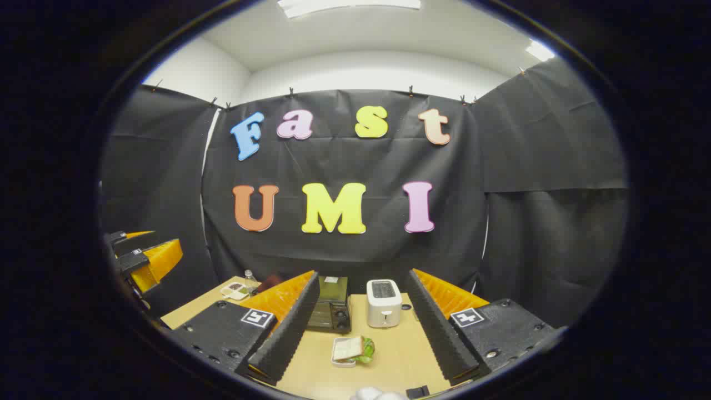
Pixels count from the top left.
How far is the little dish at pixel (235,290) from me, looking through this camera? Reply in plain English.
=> Seen from the camera, the little dish at pixel (235,290) lies at a depth of 66.8 centimetres.
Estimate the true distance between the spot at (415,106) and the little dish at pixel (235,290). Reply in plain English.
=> The distance of the spot at (415,106) from the little dish at pixel (235,290) is about 164.2 centimetres.
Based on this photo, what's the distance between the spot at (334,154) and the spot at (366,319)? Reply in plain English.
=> The 3D distance between the spot at (334,154) and the spot at (366,319) comes to 94.5 centimetres.
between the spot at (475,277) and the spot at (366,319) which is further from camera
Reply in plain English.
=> Between the spot at (475,277) and the spot at (366,319), the object deeper in the scene is the spot at (475,277).
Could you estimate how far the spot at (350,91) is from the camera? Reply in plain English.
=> From where the picture was taken, the spot at (350,91) is about 94.9 centimetres away.
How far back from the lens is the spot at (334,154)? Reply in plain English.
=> From the viewpoint of this photo, the spot at (334,154) is 96.0 centimetres away.
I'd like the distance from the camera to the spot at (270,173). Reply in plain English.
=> The spot at (270,173) sits 94.1 centimetres from the camera.
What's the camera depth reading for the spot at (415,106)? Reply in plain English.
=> From where the picture was taken, the spot at (415,106) is about 97.2 centimetres away.
